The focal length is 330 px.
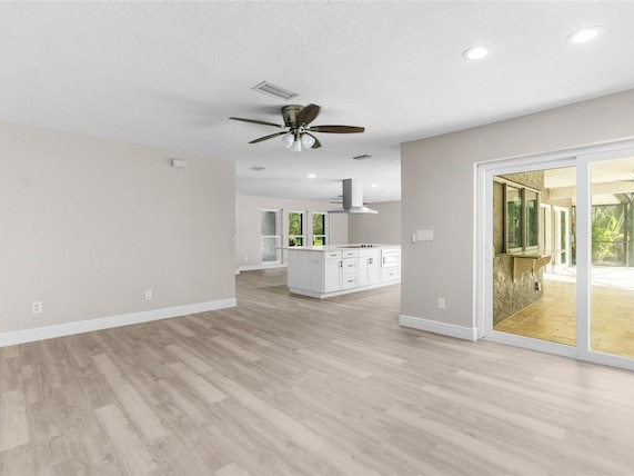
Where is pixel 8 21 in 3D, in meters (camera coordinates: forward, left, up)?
(1.92, 1.76, 1.23)

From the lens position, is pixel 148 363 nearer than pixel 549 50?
No

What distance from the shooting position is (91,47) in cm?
215

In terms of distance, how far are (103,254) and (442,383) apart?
4.22m

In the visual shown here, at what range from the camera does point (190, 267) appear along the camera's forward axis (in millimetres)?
5025

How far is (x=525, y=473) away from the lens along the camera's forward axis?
1.60 meters

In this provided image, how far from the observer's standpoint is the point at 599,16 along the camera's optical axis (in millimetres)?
1765

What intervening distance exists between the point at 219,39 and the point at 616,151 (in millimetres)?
3449

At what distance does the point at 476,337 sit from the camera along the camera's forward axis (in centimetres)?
371

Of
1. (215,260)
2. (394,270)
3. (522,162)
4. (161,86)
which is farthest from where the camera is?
(394,270)

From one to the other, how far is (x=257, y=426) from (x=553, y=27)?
9.84ft

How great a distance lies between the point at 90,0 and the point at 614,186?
4.24m

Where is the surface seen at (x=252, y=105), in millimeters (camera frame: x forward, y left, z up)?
(3085, 600, 1246)

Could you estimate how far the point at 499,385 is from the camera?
8.36ft

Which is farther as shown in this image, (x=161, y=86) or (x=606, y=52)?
(x=161, y=86)

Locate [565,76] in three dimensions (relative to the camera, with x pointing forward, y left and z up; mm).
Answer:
(2435, -1909, 1238)

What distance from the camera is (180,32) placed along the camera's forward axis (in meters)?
1.99

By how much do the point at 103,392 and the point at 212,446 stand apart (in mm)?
1229

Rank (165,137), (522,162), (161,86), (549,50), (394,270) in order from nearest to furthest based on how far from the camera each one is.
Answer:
(549,50), (161,86), (522,162), (165,137), (394,270)

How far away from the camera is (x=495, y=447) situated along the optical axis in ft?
5.92

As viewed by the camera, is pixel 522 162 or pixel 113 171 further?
pixel 113 171

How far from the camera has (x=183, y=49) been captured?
2164 millimetres

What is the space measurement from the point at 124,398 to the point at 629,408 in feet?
11.6
